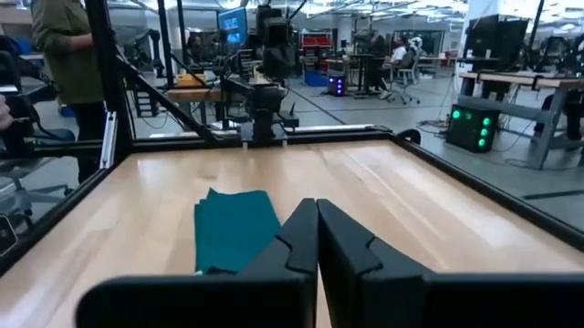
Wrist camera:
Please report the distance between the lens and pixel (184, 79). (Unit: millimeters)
2034mm, roughly.
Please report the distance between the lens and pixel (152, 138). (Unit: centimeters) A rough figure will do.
Around 81cm.
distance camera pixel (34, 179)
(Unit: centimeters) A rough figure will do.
Maybe 251cm.
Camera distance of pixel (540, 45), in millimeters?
I'd estimate 3076mm.
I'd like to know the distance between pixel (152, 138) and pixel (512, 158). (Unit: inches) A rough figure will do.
The distance is about 151in.
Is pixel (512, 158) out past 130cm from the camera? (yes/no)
yes
